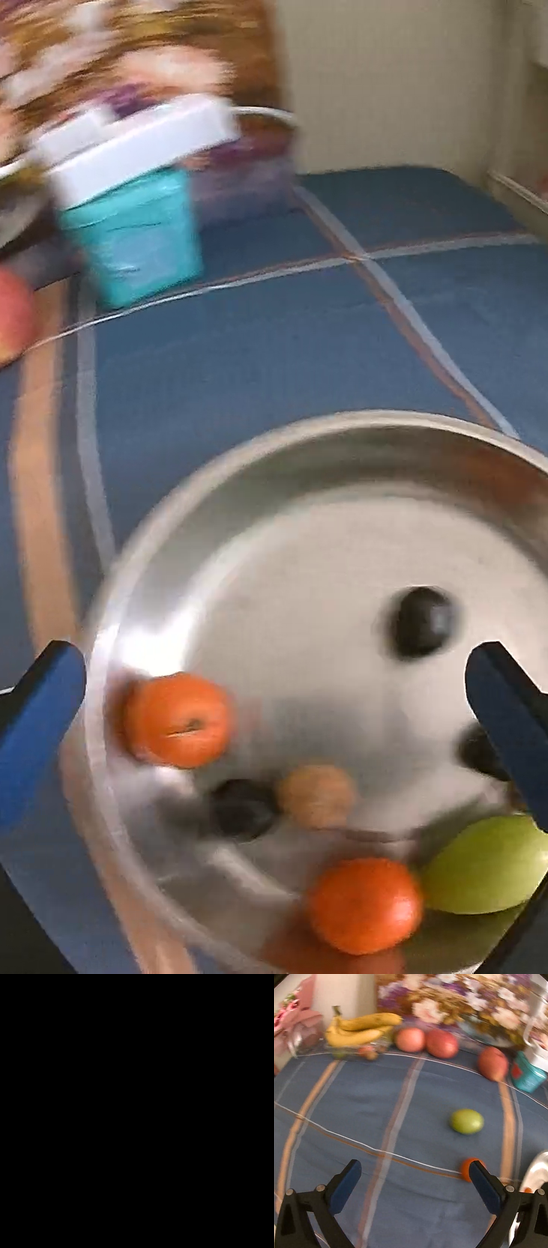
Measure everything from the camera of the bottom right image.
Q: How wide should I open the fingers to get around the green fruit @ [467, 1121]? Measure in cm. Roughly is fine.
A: 4
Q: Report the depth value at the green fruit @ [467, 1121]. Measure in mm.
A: 180
